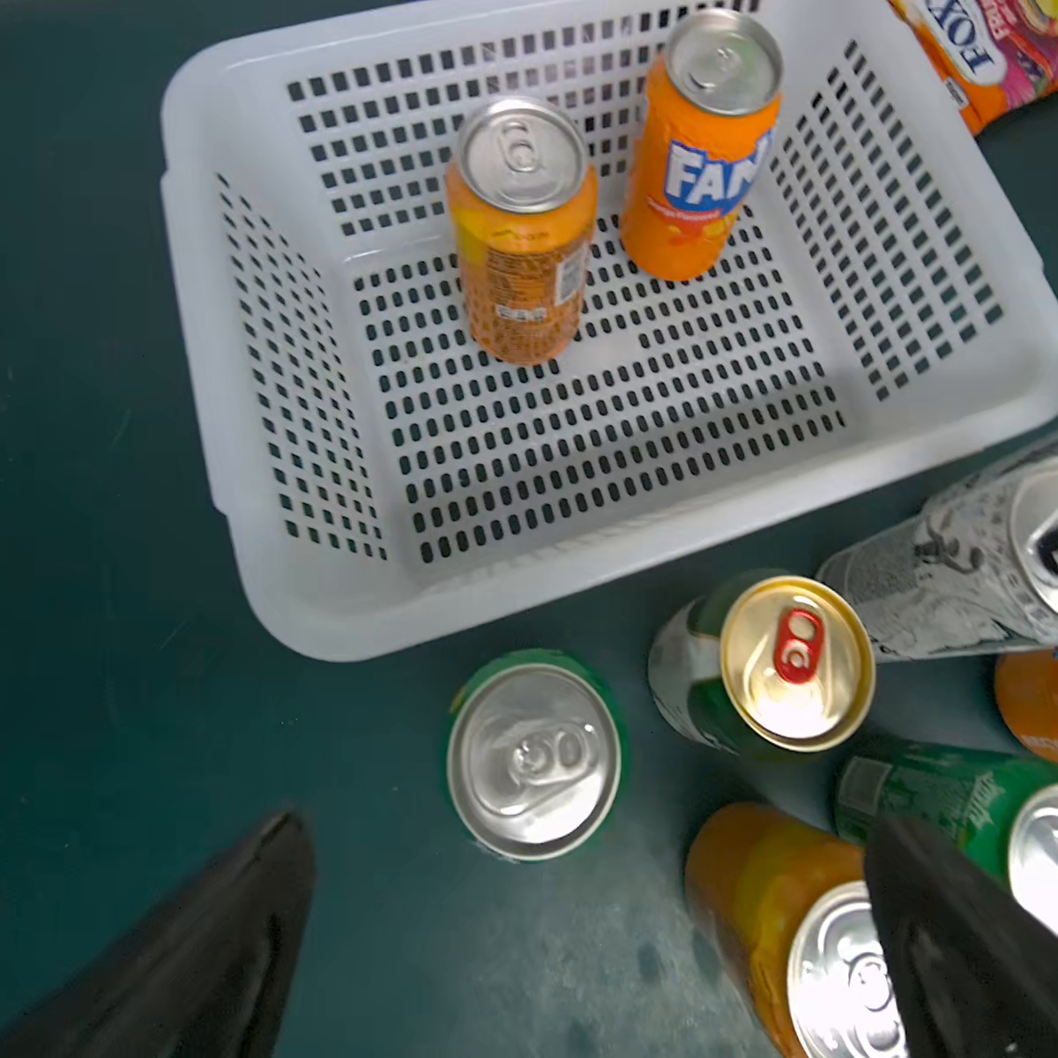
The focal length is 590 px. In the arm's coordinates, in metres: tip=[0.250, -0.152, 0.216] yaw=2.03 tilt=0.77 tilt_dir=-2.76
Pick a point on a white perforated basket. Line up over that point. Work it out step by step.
White perforated basket: pixel (437, 487)
Spot straight below the gripper: (567, 778)
Error right in the image ≈ -0.067 m
Error up in the image ≈ 0.127 m
Image right, in the arm's axes = (cos(yaw), sin(yaw)) = (cos(2.03), sin(2.03)) = (-0.443, 0.896)
Image up, in the arm's axes = (-sin(yaw), cos(yaw)) = (-0.896, -0.443)
Move = error right × image right + error up × image up = -0.067 × (-0.443, 0.896) + 0.127 × (-0.896, -0.443) = (-0.084, -0.116) m
Goal = tip + move = (0.250, -0.152) + (-0.084, -0.116) = (0.166, -0.268) m
Distance to move = √((-0.084)² + (-0.116)²) = 0.143 m
Already lined up (within 0.02 m)? 0.143 ≥ 0.02, so no
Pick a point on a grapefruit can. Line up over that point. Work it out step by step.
Grapefruit can: pixel (520, 174)
Spot straight below the gripper: (567, 778)
Error right in the image ≈ -0.021 m
Error up in the image ≈ 0.213 m
Image right, in the arm's axes = (cos(yaw), sin(yaw)) = (cos(2.03), sin(2.03)) = (-0.443, 0.896)
Image up, in the arm's axes = (-sin(yaw), cos(yaw)) = (-0.896, -0.443)
Move = error right × image right + error up × image up = -0.021 × (-0.443, 0.896) + 0.213 × (-0.896, -0.443) = (-0.182, -0.113) m
Goal = tip + move = (0.250, -0.152) + (-0.182, -0.113) = (0.068, -0.265) m
Distance to move = √((-0.182)² + (-0.113)²) = 0.214 m
Already lined up (within 0.02 m)? 0.214 ≥ 0.02, so no
